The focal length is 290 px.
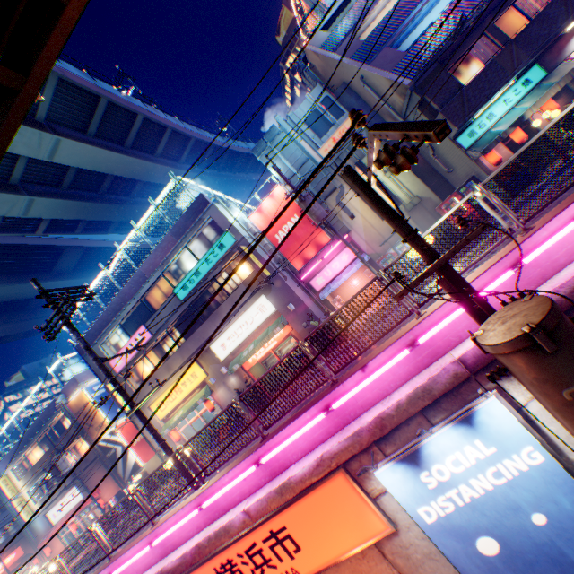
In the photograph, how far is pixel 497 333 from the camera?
3.23 meters

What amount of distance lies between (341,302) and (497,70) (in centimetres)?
1468

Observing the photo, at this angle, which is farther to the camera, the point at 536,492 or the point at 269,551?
the point at 269,551

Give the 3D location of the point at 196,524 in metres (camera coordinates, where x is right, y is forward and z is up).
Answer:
(-2.51, 8.01, -6.62)

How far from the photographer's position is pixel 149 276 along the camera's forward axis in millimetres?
20141

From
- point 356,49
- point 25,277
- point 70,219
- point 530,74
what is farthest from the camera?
point 25,277

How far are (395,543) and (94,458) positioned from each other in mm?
31223

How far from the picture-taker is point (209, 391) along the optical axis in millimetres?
19656

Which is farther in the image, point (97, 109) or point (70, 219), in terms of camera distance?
point (70, 219)

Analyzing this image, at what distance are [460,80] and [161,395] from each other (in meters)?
26.7

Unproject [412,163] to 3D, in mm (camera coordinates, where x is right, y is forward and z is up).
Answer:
(789, 1810, 778)

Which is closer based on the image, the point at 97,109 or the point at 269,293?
the point at 269,293

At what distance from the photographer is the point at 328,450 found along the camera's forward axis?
619 cm

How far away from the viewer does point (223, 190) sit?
40.8 meters

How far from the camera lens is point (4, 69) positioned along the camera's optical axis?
16.3 feet

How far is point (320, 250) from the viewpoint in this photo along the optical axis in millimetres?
18562

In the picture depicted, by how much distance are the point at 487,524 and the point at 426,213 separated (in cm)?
1520

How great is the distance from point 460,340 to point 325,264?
1371 centimetres

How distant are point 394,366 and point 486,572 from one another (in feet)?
12.4

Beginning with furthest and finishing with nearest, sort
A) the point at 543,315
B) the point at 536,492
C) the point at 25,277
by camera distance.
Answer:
the point at 25,277
the point at 536,492
the point at 543,315

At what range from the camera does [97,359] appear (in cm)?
970

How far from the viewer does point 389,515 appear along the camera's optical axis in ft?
20.3

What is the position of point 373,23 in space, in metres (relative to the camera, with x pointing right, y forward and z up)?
(5.61, 18.59, 17.05)
